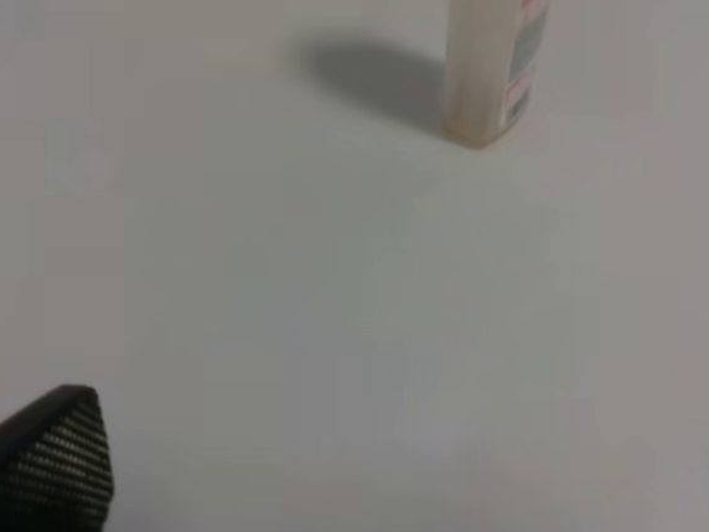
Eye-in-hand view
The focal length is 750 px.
**Check: the point at (248, 433) nearer than 51 centimeters to camera? (yes/no)**
yes

**how far between the point at (316, 522) and the point at (619, 141)
A rough figure will do.**
approx. 29 centimeters

**Who's closer to the camera, the point at (515, 424) or the point at (103, 101)?**
the point at (515, 424)

**Is the point at (698, 83) nearer the camera than the point at (316, 522) is? (yes/no)**
no

**please estimate depth for the point at (673, 363)
A rough figure will do.**
approx. 35 centimeters

**depth of the point at (619, 141)
A rough figure will do.**
approx. 45 centimeters

**Measure how far the point at (103, 101) and the point at (515, 424) are from each other. A rough figure will do.**
approx. 32 centimeters

